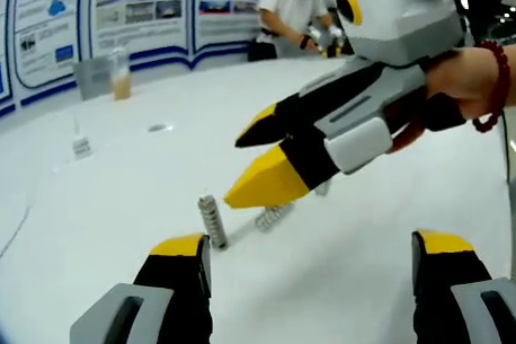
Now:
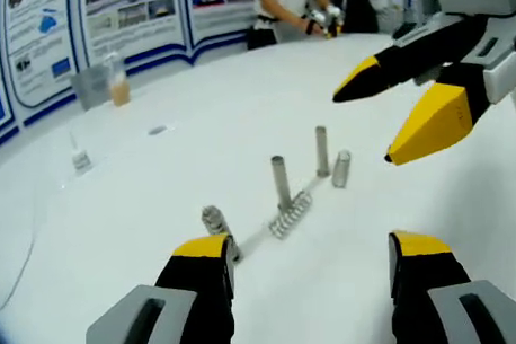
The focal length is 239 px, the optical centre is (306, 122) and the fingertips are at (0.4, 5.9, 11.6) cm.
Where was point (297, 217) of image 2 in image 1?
[280, 215]
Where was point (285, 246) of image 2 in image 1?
[268, 238]
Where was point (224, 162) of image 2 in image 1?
[218, 163]
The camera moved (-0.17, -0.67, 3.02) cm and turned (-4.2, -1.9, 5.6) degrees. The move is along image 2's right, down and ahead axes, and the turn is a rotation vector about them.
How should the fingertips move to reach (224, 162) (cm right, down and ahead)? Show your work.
Same point in image 1: (218, 163)
Lens distortion: small
Corrected for the turn = (218, 163) rotated by (4.2, 1.9, -5.6) degrees = (231, 153)
Shift in y = 153 - 162 = -9 px, too small to triangulate
Depth ≈ 30.0 cm
Right of the camera ≈ -10.8 cm
Down from the camera ≈ 5.3 cm
From the fingertips = (right, down, depth) - fingertips = (-10.8, 5.3, 30.0) - (0.4, 5.9, 11.6) = (-11.2, -0.6, 18.4) cm
Between the fingers? no
